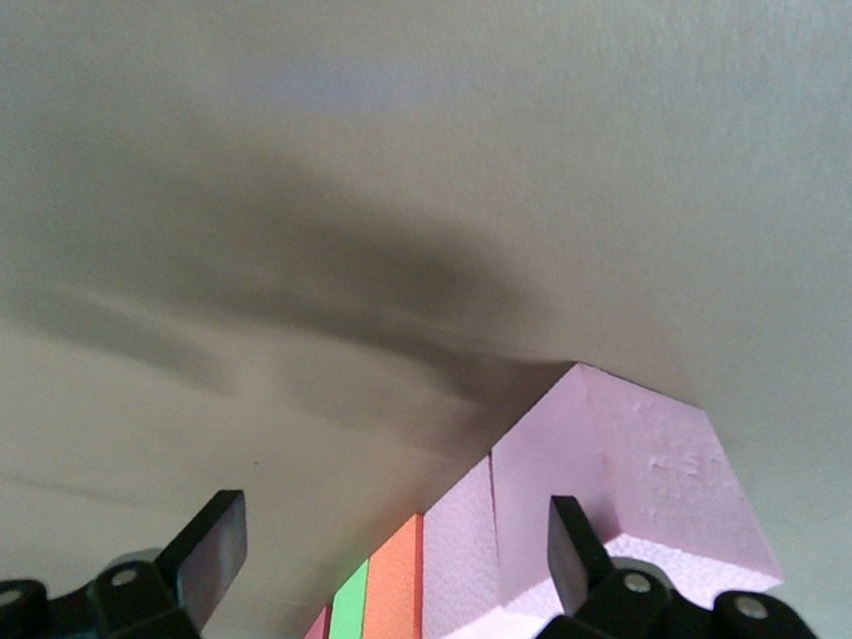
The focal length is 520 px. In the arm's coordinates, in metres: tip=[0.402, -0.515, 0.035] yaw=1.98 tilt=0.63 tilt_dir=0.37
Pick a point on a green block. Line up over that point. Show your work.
Green block: at (350, 599)
Going straight down, the gripper lands at: (405, 415)
Offset right in the image ≈ -0.038 m
Offset up in the image ≈ -0.150 m
Image right, in the arm's axes = (cos(yaw), sin(yaw)) = (cos(1.98), sin(1.98)) = (-0.398, 0.917)
Image up, in the arm's axes = (-sin(yaw), cos(yaw)) = (-0.917, -0.398)
Move = offset right × image right + offset up × image up = -0.038 × (-0.398, 0.917) + (-0.150) × (-0.917, -0.398) = (0.153, 0.025) m
Goal = tip + move = (0.402, -0.515) + (0.153, 0.025) = (0.555, -0.490) m
Distance to move = √(0.153² + 0.025²) = 0.155 m
Lined up already (within 0.02 m)? 0.155 ≥ 0.02, so no
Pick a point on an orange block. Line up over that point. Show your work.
Orange block: at (394, 585)
Going straight down, the gripper lands at: (405, 415)
Offset right in the image ≈ -0.008 m
Offset up in the image ≈ -0.095 m
Image right, in the arm's axes = (cos(yaw), sin(yaw)) = (cos(1.98), sin(1.98)) = (-0.398, 0.917)
Image up, in the arm's axes = (-sin(yaw), cos(yaw)) = (-0.917, -0.398)
Move = offset right × image right + offset up × image up = -0.008 × (-0.398, 0.917) + (-0.095) × (-0.917, -0.398) = (0.090, 0.030) m
Goal = tip + move = (0.402, -0.515) + (0.090, 0.030) = (0.492, -0.485) m
Distance to move = √(0.090² + 0.030²) = 0.095 m
Lined up already (within 0.02 m)? 0.095 ≥ 0.02, so no
